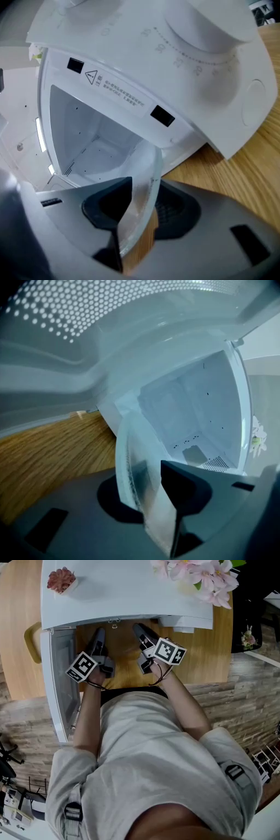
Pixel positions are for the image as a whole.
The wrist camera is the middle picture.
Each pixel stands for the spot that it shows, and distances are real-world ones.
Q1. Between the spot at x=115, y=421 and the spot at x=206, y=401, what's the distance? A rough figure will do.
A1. The distance separating the spot at x=115, y=421 and the spot at x=206, y=401 is roughly 10 inches.

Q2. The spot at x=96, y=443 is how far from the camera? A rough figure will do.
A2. The depth of the spot at x=96, y=443 is 4 inches.

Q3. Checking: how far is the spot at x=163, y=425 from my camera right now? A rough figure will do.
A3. The spot at x=163, y=425 appears at a camera distance of 14 inches.

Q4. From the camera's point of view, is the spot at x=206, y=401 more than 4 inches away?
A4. yes

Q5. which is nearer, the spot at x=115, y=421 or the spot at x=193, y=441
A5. The spot at x=115, y=421 and the spot at x=193, y=441 differ in depth, and the closer of them is the spot at x=115, y=421.

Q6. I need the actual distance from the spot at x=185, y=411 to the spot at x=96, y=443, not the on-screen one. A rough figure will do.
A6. From the spot at x=185, y=411 to the spot at x=96, y=443 it is 13 inches.

